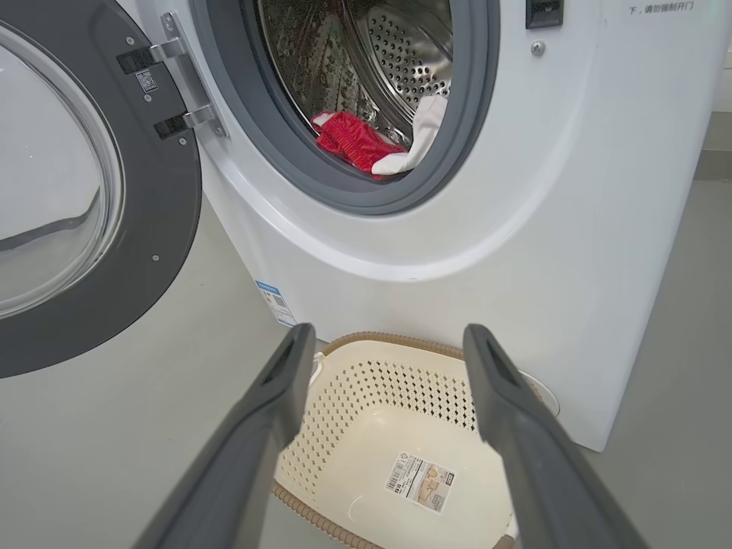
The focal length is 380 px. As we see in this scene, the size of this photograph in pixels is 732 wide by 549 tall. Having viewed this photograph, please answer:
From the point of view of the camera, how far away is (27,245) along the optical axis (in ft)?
1.45

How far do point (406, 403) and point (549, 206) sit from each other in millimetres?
383

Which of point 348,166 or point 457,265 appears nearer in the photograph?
point 457,265

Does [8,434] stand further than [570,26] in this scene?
Yes

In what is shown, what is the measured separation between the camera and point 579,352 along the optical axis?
35.9 cm

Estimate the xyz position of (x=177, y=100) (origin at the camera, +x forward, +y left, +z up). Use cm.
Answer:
(47.6, 23.1, 21.2)

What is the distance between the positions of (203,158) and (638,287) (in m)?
0.56

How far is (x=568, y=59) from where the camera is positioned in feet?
0.80

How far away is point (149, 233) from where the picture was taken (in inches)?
19.34

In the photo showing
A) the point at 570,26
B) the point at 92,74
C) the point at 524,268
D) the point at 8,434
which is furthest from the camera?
the point at 8,434

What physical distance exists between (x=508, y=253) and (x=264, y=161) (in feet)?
1.12

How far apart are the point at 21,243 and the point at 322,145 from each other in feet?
1.24

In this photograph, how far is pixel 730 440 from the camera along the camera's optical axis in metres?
0.42

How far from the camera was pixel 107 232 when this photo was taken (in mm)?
461

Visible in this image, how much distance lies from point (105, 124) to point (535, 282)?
1.613 ft

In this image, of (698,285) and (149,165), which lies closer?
(149,165)

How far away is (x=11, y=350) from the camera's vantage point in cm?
42.6

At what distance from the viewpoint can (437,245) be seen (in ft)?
1.35

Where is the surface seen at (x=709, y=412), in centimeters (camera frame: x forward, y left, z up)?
(45.9, -46.1, -18.3)

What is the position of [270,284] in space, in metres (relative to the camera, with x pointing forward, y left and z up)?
(0.690, 0.175, -0.019)

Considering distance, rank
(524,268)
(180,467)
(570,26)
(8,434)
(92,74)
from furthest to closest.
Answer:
(8,434), (180,467), (92,74), (524,268), (570,26)

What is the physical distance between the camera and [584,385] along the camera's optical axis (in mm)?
382

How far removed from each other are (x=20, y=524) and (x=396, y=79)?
1.02 meters
